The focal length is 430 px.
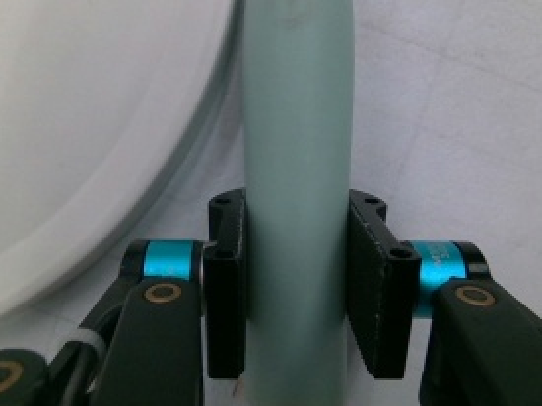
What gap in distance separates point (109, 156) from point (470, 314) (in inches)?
3.10

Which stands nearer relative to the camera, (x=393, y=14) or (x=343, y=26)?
(x=343, y=26)

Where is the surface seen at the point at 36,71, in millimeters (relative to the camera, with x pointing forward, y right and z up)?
(96, -55, 31)

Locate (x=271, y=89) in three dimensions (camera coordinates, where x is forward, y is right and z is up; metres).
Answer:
(0.082, 0.000, 0.022)

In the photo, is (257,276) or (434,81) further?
(434,81)

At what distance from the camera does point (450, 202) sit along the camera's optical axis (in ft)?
0.367

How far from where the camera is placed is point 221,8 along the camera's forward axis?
9.9cm

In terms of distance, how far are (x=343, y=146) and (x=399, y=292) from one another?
3.1 centimetres

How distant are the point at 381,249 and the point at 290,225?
1.9cm

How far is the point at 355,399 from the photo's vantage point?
10.8 cm

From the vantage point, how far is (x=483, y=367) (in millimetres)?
56

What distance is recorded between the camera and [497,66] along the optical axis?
11.3 cm

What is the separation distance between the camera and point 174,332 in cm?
5.9

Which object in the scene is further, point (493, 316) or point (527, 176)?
point (527, 176)

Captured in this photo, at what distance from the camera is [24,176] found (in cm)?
9.5

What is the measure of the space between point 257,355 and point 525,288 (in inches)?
2.90

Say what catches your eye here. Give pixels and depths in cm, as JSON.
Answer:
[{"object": "handle", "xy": [298, 166], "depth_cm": 8.2}]

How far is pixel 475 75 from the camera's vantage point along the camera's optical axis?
113 mm
